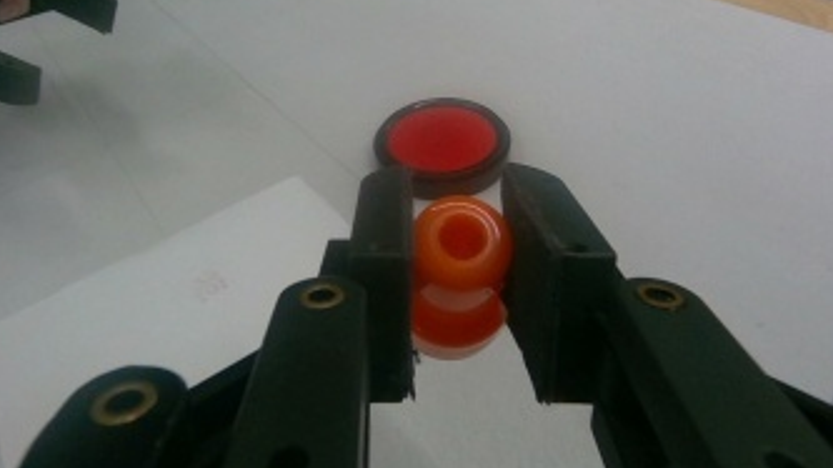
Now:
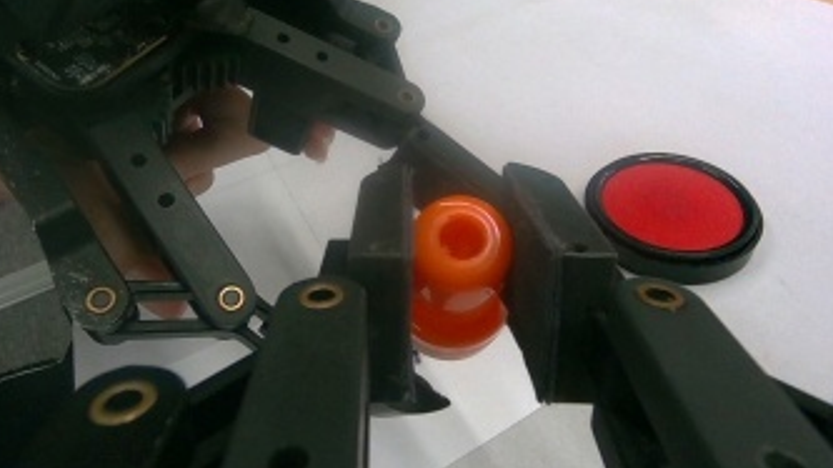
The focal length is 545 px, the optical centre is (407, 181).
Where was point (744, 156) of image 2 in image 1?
[514, 96]
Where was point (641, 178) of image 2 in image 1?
[420, 120]
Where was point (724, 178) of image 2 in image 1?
[486, 114]
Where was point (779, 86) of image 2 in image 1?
[551, 38]
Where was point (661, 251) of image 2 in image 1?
[426, 174]
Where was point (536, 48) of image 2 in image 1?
[357, 21]
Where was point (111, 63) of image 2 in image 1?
out of view
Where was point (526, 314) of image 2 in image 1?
on the gripper
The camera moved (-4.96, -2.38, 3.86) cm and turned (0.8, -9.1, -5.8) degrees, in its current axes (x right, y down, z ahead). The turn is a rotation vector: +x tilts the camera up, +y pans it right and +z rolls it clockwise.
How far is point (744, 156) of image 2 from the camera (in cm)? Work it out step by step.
Match in image 1: (514, 96)
Lens distortion: small
Corrected for the turn = (514, 96) rotated by (-0.8, 9.1, 5.8) degrees = (615, 116)
Parallax in x = 615 − 744 = -129 px
Pixels from centre = 615 − 407 = 208 px
Depth = (focal length × move right − pixels from centre × move ahead) / parallax = (545 × (-4.96) − 208 × 3.86) / (-129) = (-2703.2 − 802.88) / (-129) = -3506.08 / (-129) = 27.2 cm
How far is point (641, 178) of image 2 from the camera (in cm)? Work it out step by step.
Match in image 1: (420, 120)
Lens distortion: small
Corrected for the turn = (420, 120) rotated by (-0.8, 9.1, 5.8) degrees = (513, 133)
Parallax in x = 513 − 641 = -128 px
Pixels from centre = 513 − 407 = 106 px
Depth = (focal length × move right − pixels from centre × move ahead) / parallax = (545 × (-4.96) − 106 × 3.86) / (-128) = (-2703.2 − 409.16) / (-128) = -3112.36 / (-128) = 24.3 cm
